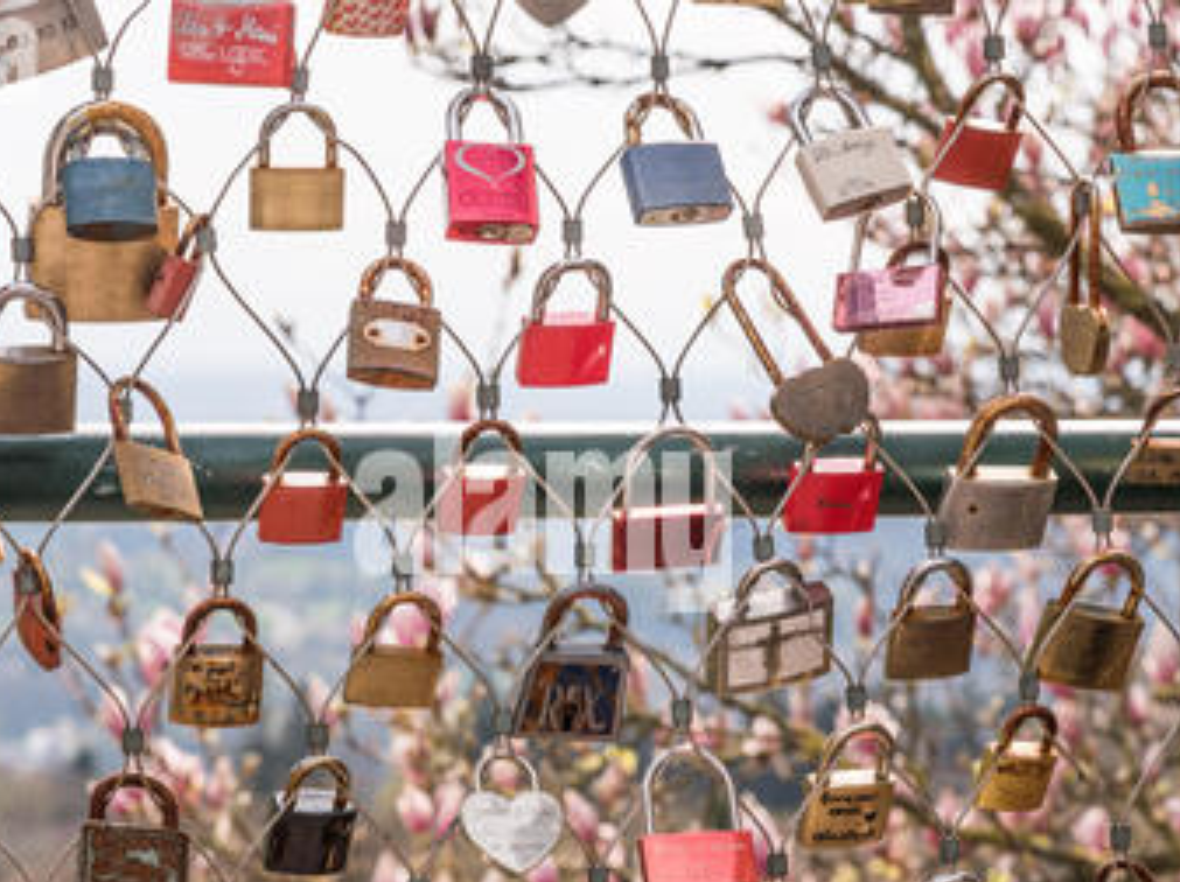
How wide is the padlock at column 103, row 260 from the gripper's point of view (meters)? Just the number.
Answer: 0.06
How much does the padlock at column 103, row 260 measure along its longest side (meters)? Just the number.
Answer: 0.09
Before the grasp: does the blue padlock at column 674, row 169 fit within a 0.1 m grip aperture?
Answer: yes
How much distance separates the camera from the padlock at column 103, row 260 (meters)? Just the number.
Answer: 1.37
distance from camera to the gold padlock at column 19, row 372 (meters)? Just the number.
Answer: 1.37
